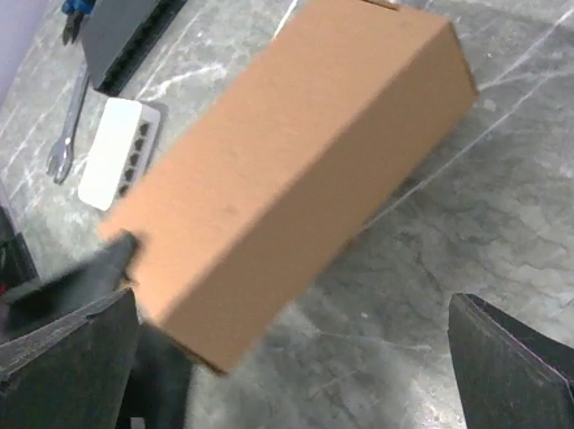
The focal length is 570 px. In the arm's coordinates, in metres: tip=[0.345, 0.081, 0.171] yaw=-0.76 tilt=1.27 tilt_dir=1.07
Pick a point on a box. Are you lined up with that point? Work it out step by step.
Box: at (245, 209)
Where the gripper would land if lowered straight down: (523, 354)
Offset right in the picture ≈ -0.068 m
Offset up in the picture ≈ 0.055 m
Picture right, in the arm's axes = (cos(yaw), sin(yaw)) = (cos(-0.76), sin(-0.76)) = (0.725, -0.689)
Picture up, in the arm's axes = (-sin(yaw), cos(yaw)) = (0.689, 0.725)
Move = offset right * picture right + offset up * picture up = -0.068 * (0.725, -0.689) + 0.055 * (0.689, 0.725) = (-0.011, 0.087) m
Goal = tip + move = (0.345, 0.081) + (-0.011, 0.087) = (0.334, 0.168) m
Length of the move = sqrt((-0.011)^2 + 0.087^2) = 0.088 m
Lined up (within 0.02 m)? 0.088 >= 0.02, so no
